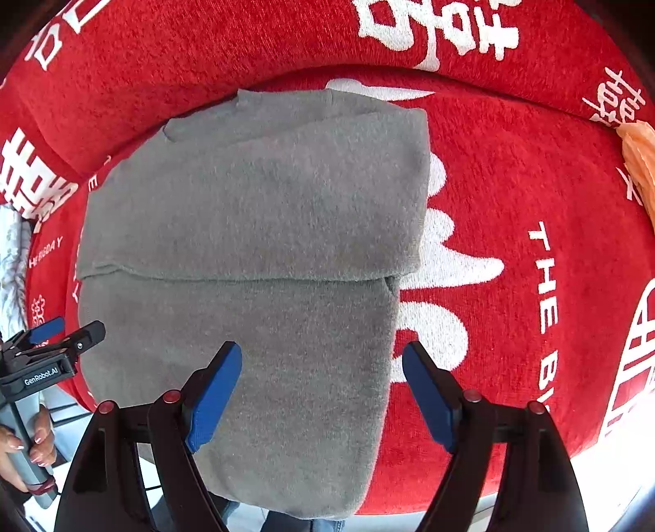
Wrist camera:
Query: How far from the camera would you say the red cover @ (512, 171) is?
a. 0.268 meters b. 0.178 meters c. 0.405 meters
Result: b
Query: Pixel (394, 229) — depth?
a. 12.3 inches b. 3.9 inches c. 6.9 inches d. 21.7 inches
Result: c
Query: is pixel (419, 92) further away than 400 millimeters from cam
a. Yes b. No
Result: b
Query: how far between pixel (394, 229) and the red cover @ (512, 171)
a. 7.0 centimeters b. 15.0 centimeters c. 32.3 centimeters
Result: b
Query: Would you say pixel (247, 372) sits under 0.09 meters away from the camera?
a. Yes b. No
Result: b
